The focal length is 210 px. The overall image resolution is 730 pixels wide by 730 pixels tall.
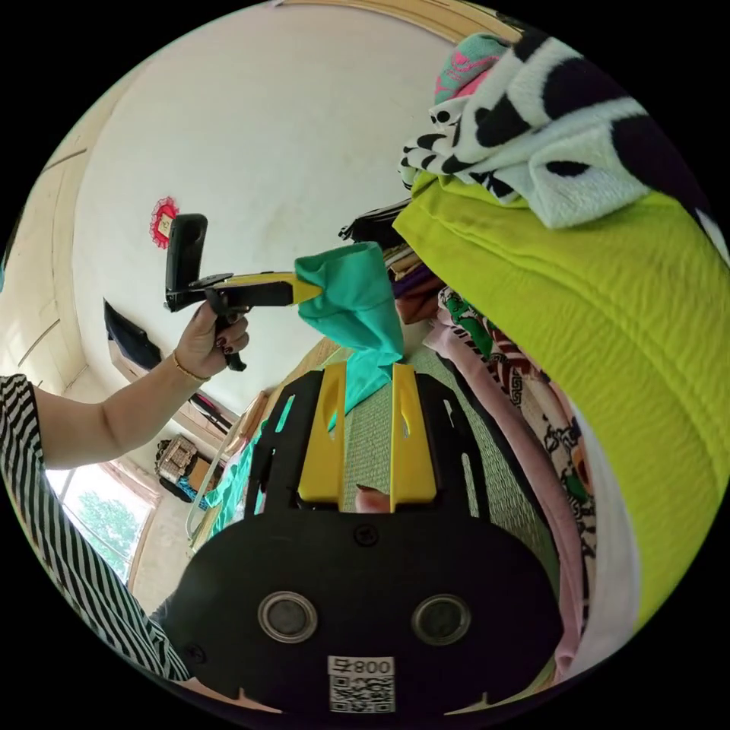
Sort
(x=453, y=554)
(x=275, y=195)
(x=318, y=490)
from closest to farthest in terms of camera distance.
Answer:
(x=453, y=554), (x=318, y=490), (x=275, y=195)

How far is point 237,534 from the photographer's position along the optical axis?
0.04 metres

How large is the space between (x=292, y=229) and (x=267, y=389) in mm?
1080

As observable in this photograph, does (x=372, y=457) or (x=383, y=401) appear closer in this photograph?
(x=372, y=457)

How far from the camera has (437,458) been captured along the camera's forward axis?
0.07 metres

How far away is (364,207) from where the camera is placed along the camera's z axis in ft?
2.41

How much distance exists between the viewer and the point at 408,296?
359 millimetres

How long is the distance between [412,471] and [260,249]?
3.724 feet

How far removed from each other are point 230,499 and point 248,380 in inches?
35.97

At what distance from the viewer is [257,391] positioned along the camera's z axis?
1.48 meters

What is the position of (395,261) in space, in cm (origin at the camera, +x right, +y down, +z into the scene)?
(4.4, -18.1, 33.1)

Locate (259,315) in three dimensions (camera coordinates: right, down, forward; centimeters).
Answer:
(-60.6, -30.7, 108.1)

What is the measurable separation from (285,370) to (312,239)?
0.81 metres

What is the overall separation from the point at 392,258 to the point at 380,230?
0.180 ft

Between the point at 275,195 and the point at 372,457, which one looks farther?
the point at 275,195

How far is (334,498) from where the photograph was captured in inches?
2.32

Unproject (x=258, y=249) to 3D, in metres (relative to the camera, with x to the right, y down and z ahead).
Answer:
(-0.528, -0.584, 0.857)

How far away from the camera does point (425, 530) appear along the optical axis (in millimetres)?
45

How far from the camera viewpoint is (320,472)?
0.214 ft

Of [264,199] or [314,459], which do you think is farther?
[264,199]

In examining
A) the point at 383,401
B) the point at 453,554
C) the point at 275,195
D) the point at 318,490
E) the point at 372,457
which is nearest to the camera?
the point at 453,554

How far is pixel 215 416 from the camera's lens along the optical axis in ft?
5.28

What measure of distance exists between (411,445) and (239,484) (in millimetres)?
994
